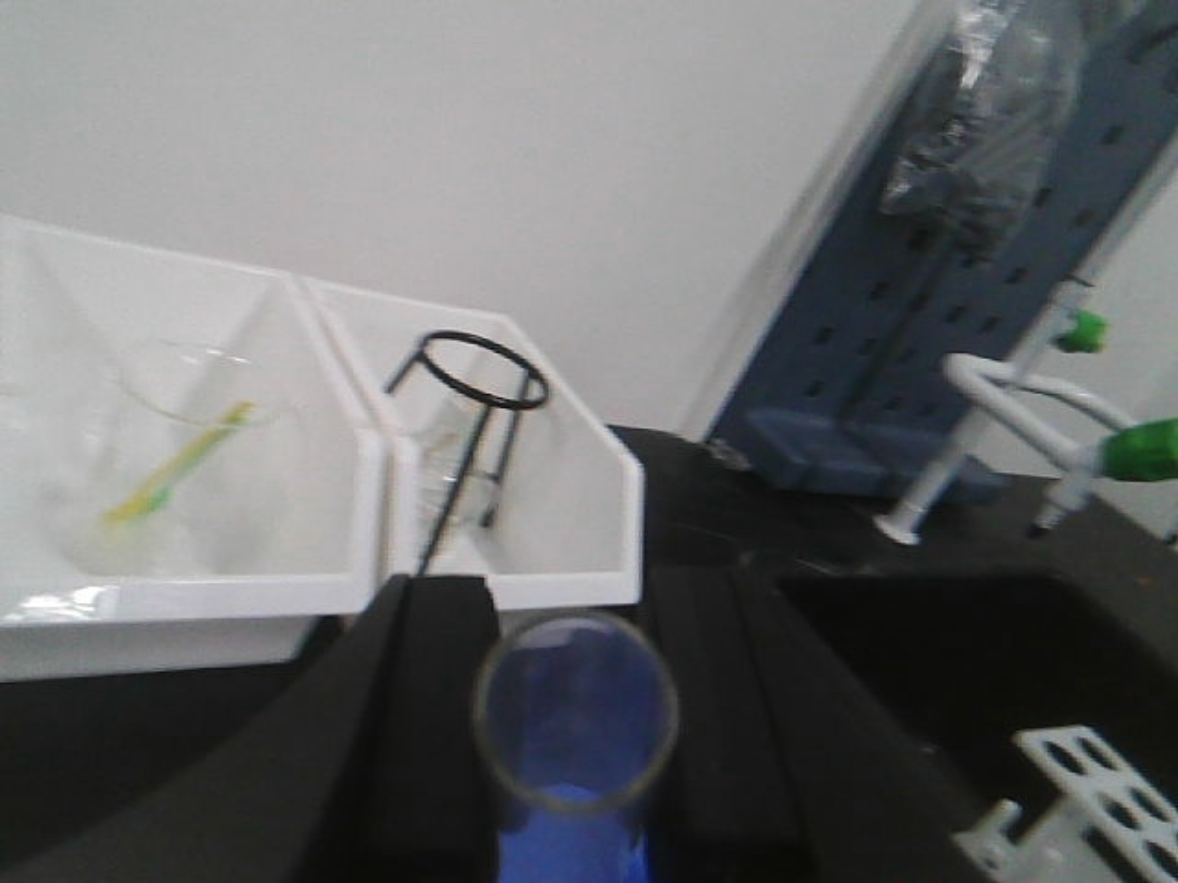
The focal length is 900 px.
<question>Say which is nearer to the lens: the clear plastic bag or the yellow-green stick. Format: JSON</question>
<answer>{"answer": "yellow-green stick"}</answer>
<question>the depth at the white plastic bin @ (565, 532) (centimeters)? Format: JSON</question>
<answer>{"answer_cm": 51.6}</answer>
